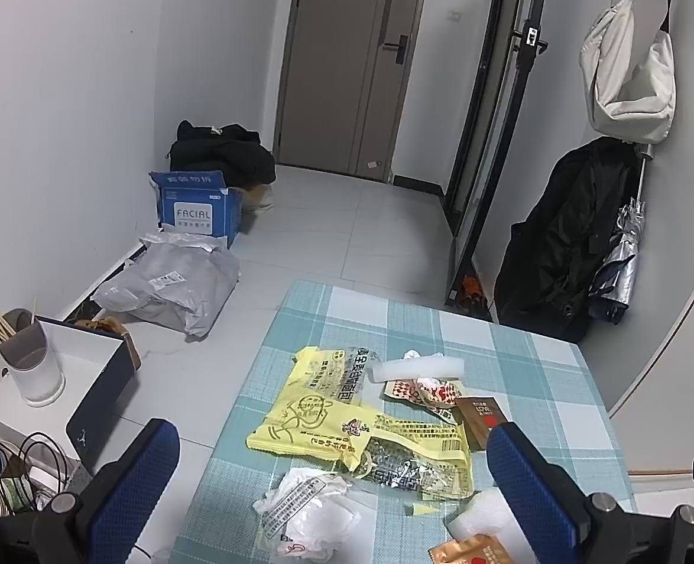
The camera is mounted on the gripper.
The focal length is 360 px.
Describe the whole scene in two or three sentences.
A table with a teal and white checked covering holds yellow packaging, crumpled white plastic and several small wrappers, with dark gripper fingers at the lower edges. Behind it, a pale tiled floor leads to a closed grey-brown door, with a blue box and a grey plastic bag along the left wall. On the right, a white bag, a dark garment or bag and a silvery umbrella hang against the wall.
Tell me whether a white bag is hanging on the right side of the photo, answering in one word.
Yes
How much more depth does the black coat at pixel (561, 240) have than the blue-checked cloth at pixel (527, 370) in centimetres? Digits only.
15.0
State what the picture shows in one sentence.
The picture shows a checked table littered with empty-looking wrappers and plastic packaging in a room with white walls, a tiled floor and a closed door at the far end.
